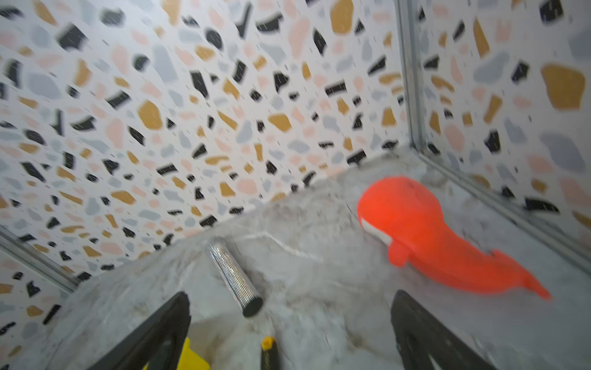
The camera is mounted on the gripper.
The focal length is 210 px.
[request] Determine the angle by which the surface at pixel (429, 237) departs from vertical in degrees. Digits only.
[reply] 70
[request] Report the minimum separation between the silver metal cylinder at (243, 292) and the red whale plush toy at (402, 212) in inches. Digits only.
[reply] 7.9
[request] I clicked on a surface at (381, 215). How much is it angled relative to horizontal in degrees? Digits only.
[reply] 45
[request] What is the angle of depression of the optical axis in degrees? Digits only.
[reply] 30
